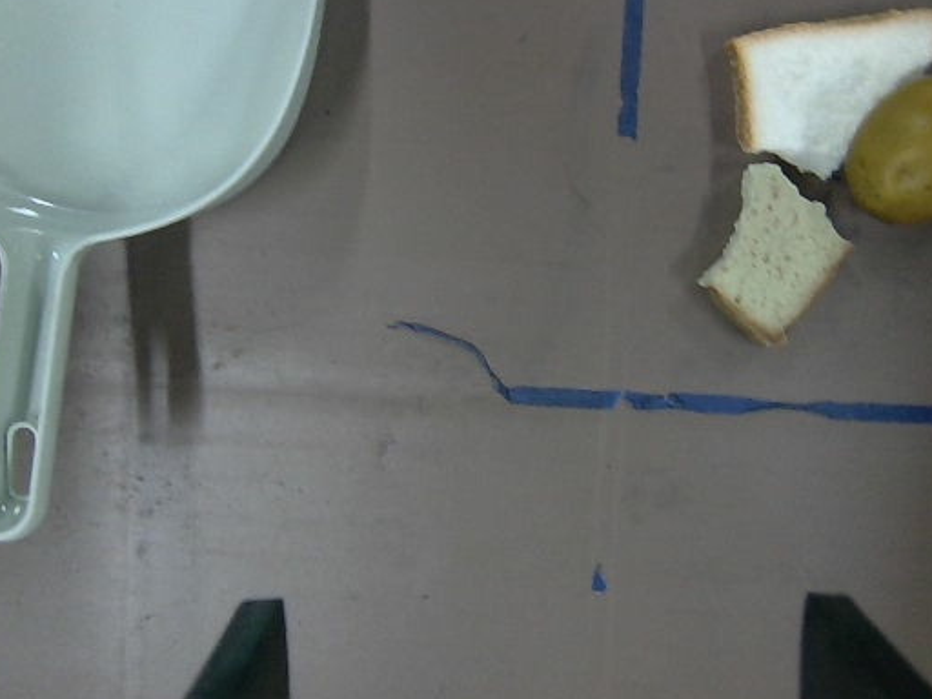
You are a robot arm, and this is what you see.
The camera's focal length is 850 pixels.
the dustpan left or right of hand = Left
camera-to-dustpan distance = 0.428 metres
